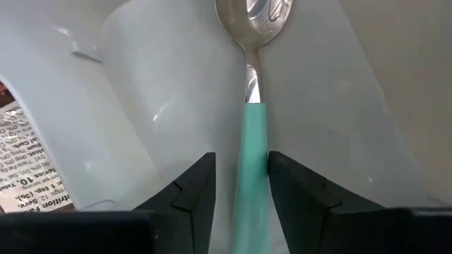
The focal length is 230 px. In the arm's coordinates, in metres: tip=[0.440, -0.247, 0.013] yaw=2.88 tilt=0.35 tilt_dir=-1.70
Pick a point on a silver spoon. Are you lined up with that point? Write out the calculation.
Silver spoon: at (253, 18)
Spot straight below the gripper: (246, 165)
Error right in the picture ≈ 0.003 m
Error up in the picture ≈ 0.068 m
Picture right, in the arm's axes = (cos(yaw), sin(yaw)) = (cos(2.88), sin(2.88)) = (-0.966, 0.259)
Picture up, in the arm's axes = (-sin(yaw), cos(yaw)) = (-0.259, -0.966)
Move = error right · picture right + error up · picture up = 0.003 · (-0.966, 0.259) + 0.068 · (-0.259, -0.966) = (-0.021, -0.065) m
New position = tip + move = (0.440, -0.247) + (-0.021, -0.065) = (0.419, -0.312) m
Distance to move = √((-0.021)² + (-0.065)²) = 0.068 m
Lined up (within 0.02 m)? 0.068 ≥ 0.02, so no
